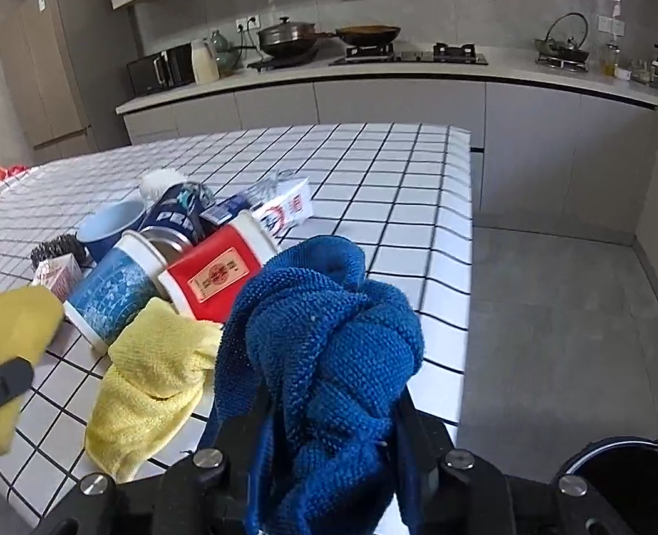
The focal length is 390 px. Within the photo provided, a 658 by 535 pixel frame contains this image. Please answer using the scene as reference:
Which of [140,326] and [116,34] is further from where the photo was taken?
[116,34]

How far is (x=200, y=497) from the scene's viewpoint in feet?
0.205

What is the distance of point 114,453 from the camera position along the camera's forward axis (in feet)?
0.583

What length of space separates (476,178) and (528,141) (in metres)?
0.308

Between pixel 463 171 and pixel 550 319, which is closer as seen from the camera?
pixel 463 171

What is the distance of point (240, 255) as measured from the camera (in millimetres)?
253

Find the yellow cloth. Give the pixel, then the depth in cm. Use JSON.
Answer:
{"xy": [151, 374], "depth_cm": 19.8}

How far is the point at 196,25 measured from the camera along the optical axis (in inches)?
80.74

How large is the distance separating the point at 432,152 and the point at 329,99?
1306mm

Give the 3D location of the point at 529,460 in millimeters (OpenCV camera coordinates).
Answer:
(577, 547, 891)

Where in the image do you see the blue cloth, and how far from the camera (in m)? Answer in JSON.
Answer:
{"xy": [326, 355], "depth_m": 0.094}

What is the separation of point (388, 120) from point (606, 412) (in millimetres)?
1454

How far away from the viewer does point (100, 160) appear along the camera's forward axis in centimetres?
76.8

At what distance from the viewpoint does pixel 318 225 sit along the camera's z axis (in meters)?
0.371

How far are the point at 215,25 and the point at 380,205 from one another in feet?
7.708

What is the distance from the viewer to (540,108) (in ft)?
4.415

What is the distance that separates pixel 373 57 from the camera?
1616 millimetres

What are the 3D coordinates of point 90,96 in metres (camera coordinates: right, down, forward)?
(-1.450, -1.066, 1.848)

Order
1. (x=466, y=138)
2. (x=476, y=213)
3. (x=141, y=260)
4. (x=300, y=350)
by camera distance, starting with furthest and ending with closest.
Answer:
(x=476, y=213) > (x=466, y=138) > (x=141, y=260) > (x=300, y=350)
